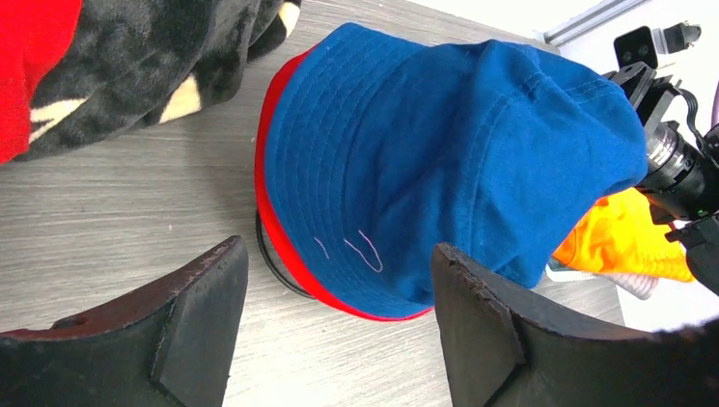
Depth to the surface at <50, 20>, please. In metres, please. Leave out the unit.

0.149

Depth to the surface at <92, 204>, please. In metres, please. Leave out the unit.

0.305

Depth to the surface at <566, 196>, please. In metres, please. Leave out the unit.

0.210

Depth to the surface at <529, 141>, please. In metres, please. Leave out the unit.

0.201

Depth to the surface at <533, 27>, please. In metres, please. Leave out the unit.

0.770

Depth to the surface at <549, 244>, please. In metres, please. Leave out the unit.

0.214

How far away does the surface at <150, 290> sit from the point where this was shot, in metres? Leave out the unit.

0.093

